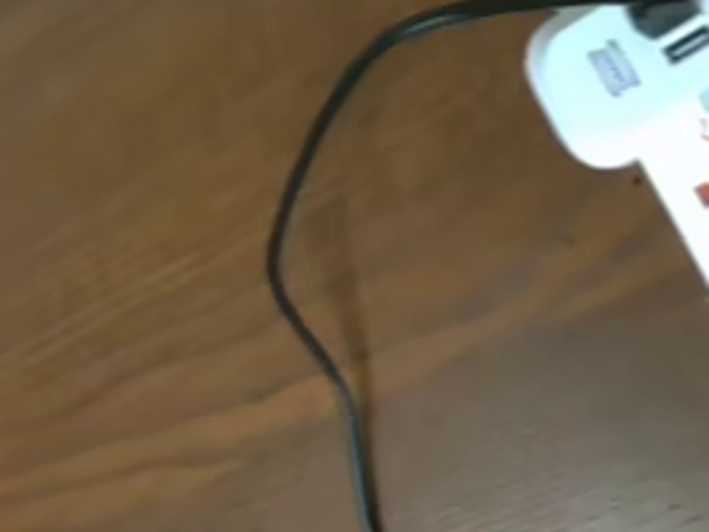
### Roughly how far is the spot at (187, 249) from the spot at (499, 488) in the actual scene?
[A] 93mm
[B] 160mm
B

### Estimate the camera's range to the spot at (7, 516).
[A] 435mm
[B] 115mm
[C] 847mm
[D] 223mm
A

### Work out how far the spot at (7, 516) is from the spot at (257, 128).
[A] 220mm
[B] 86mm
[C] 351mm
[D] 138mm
A

